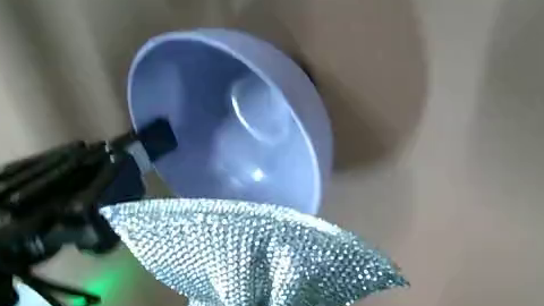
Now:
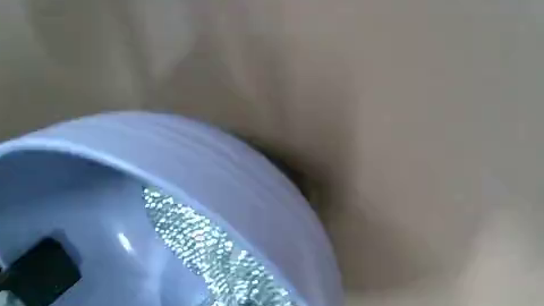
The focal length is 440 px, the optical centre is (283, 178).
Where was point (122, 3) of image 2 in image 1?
out of view
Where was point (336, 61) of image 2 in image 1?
[340, 5]
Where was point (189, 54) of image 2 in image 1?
out of view
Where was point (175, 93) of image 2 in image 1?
[243, 22]
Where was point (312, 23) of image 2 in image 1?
out of view
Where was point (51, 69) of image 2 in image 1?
[164, 3]
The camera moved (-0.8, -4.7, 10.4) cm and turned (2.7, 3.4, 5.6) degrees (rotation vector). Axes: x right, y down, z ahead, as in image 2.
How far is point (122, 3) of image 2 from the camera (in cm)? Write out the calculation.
Same point in image 1: out of view, so can't triangulate
Depth by eye ≈ 14.8 cm
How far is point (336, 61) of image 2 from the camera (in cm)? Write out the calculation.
Same point in image 1: (340, 5)
Lens distortion: small
Corrected for the turn = (340, 5) rotated by (-2.7, -3.4, -5.6) degrees = (297, 26)
Shift in x = 297 - 336 = -39 px
Pixels from centre = 297 - 283 = 14 px
Depth = (focal length × move right - pixels from centre × move ahead) / shift = (440 × (-0.8) - 14 × 10.4) / (-39) = (-352 - 145.6) / (-39) = -497.6 / (-39) = 12.8 cm
